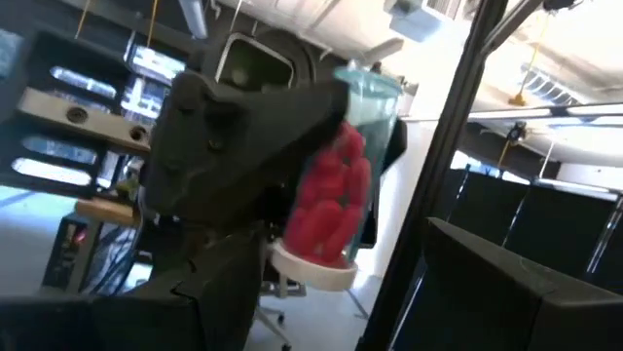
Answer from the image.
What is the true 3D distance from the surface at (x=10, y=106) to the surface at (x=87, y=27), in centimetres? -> 466.2
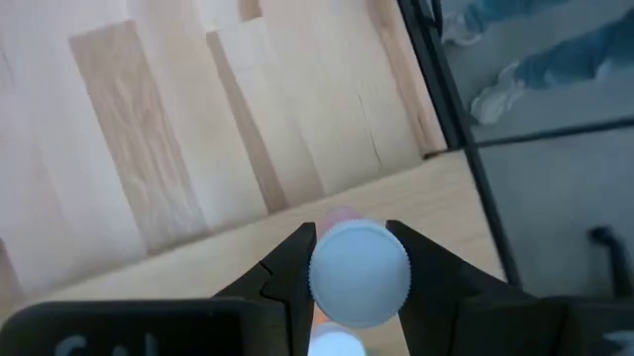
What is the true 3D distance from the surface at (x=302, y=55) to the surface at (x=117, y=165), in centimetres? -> 15.3
